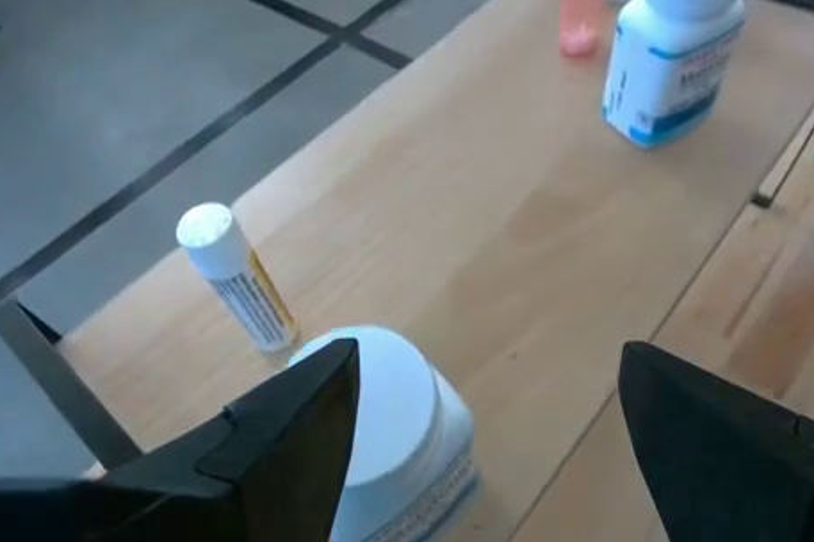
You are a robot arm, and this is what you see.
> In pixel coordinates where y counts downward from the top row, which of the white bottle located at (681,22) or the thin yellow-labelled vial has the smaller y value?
the white bottle
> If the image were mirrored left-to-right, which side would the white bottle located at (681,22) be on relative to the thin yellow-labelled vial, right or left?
left
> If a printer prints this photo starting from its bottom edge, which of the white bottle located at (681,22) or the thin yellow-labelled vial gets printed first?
the thin yellow-labelled vial
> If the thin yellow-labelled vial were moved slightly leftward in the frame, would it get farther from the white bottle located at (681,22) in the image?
yes
